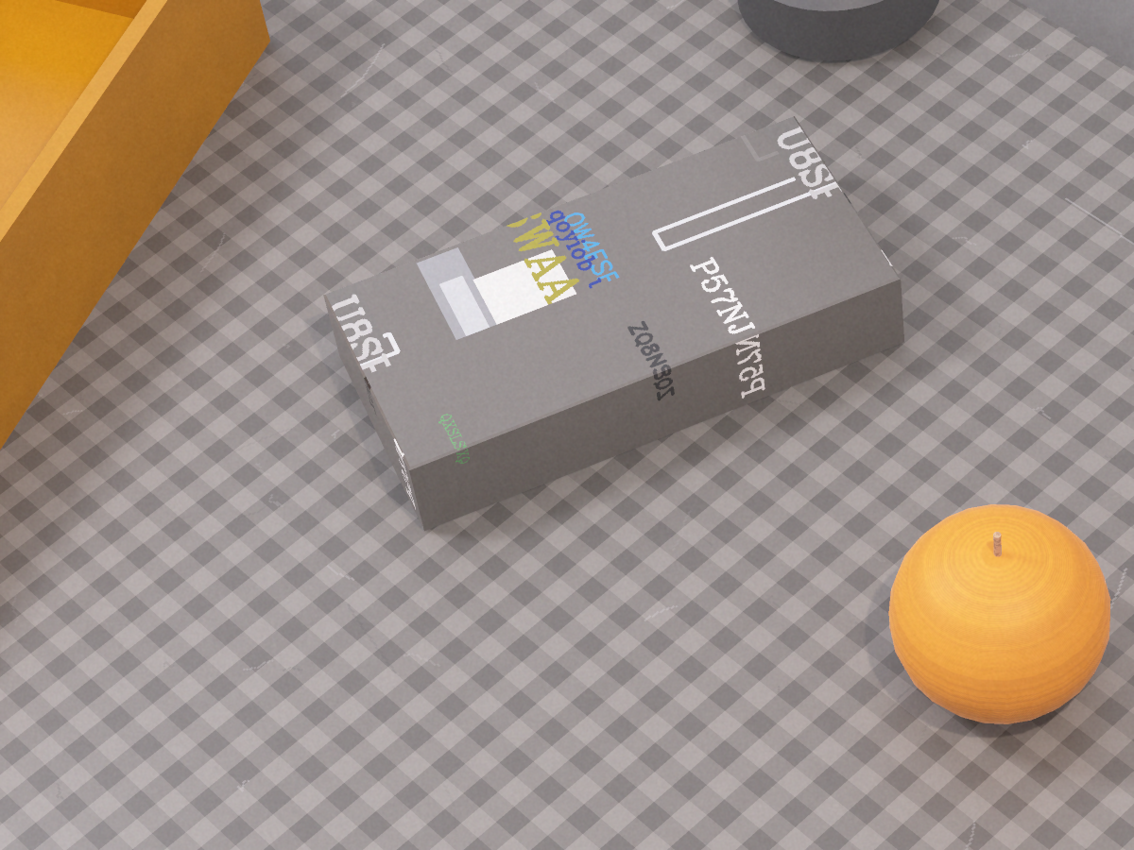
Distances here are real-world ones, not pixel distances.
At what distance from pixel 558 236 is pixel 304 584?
0.522 feet

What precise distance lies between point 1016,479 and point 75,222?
36.2 centimetres

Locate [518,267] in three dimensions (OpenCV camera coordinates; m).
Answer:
(-0.018, -0.057, 1.205)

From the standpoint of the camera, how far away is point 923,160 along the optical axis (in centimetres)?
126.4

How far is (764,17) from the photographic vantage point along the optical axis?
1.297m

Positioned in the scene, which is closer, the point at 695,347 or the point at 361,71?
the point at 695,347

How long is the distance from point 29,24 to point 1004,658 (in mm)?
535

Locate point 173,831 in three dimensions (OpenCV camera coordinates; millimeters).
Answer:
(-132, 137, 1113)

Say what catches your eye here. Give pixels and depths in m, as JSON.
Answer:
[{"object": "box", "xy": [614, 320], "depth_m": 1.183}]

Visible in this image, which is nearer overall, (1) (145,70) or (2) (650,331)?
(2) (650,331)

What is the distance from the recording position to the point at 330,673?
1.146 m

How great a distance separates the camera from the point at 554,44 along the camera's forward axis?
1.327 metres

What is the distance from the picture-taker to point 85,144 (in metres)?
1.230

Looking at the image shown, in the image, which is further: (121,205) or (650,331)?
(121,205)

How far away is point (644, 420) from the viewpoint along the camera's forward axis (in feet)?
3.879

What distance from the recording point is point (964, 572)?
106.1cm

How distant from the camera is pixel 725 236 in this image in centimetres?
120.2

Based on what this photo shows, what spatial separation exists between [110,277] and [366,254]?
99 millimetres
